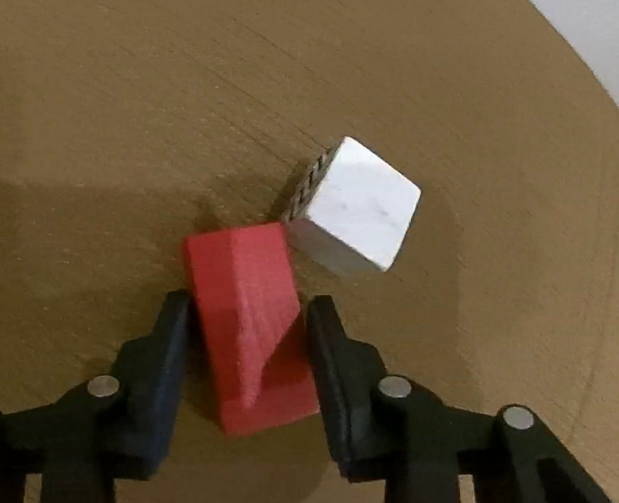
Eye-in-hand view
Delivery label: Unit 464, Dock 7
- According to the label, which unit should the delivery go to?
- Unit 464
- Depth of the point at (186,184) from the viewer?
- 12.8cm.
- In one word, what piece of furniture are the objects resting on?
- Table
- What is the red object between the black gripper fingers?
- A rectangular block
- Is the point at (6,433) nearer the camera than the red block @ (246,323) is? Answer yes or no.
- Yes.
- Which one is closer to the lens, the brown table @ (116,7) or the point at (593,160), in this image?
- The brown table @ (116,7).
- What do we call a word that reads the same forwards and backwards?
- A word that reads the same both ways is called a palindrome.
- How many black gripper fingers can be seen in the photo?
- Two
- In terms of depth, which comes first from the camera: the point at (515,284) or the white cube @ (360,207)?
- The white cube @ (360,207).
